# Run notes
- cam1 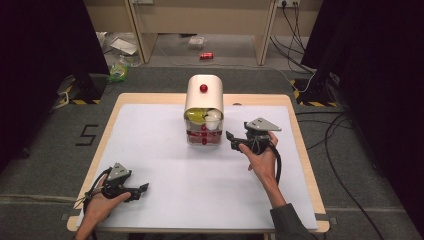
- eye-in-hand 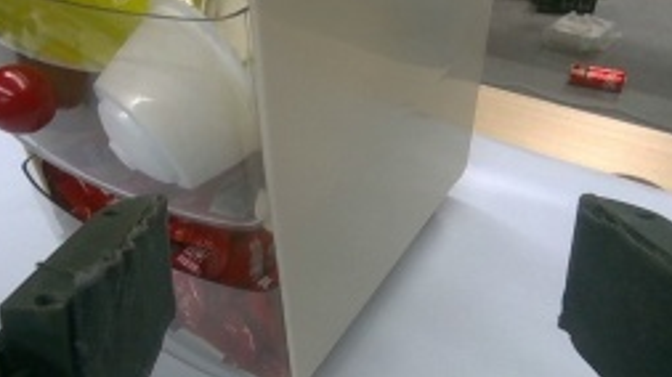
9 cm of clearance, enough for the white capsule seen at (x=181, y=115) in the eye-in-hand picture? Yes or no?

yes

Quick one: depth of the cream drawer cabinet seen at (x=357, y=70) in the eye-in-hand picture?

16.0 cm

